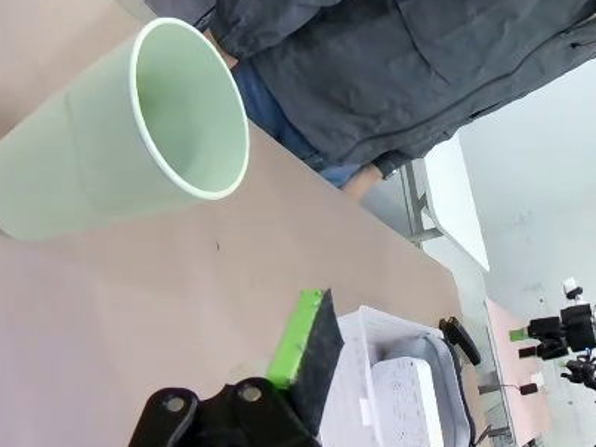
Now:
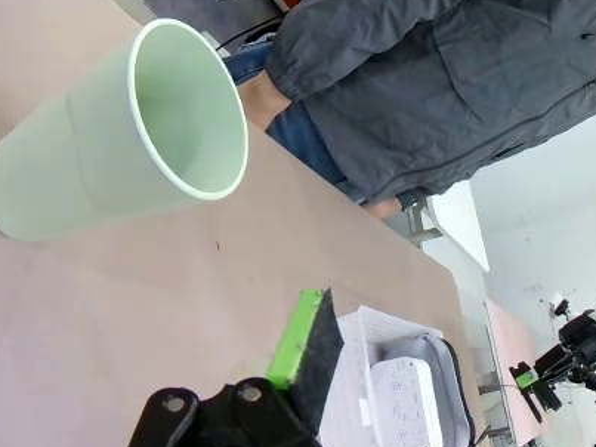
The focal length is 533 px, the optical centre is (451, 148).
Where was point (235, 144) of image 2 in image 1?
[236, 143]
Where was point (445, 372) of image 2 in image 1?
[446, 371]
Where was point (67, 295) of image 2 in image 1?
[67, 295]
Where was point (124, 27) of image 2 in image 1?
[125, 25]
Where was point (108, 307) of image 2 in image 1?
[108, 306]
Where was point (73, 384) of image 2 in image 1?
[73, 384]
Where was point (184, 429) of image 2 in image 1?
on the gripper
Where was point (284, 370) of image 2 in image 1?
on the gripper
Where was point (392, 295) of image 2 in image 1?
[393, 295]
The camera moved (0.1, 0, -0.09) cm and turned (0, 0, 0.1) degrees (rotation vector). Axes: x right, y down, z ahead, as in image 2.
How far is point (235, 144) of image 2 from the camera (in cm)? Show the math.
Same point in image 1: (236, 143)
Lens distortion: too large to triangulate
Depth ≈ 26.0 cm
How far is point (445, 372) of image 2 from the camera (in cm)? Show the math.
Same point in image 1: (446, 371)
Lens distortion: too large to triangulate
Depth ≈ 67.8 cm
